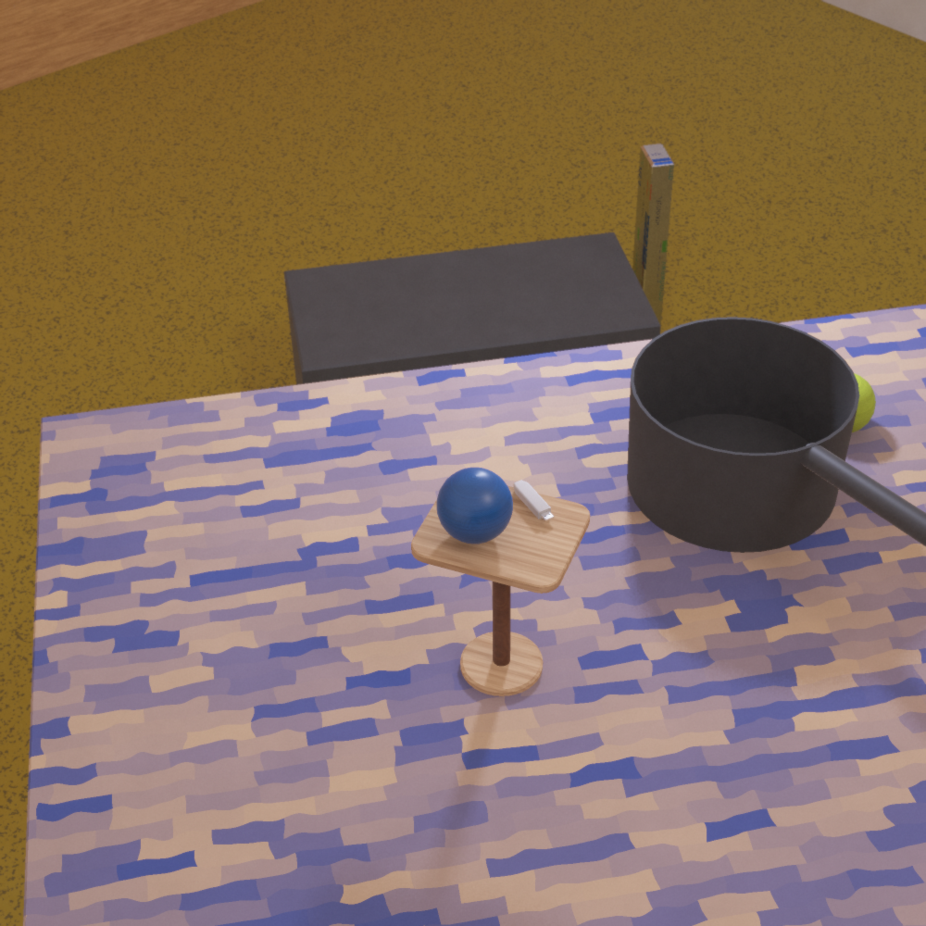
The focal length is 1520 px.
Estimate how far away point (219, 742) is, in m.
1.190
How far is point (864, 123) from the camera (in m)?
3.862
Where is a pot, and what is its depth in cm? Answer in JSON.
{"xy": [754, 412], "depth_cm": 147.4}
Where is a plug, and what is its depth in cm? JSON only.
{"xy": [532, 500], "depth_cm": 115.5}
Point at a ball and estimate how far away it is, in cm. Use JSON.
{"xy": [474, 505], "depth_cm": 109.3}
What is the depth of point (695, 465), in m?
1.290
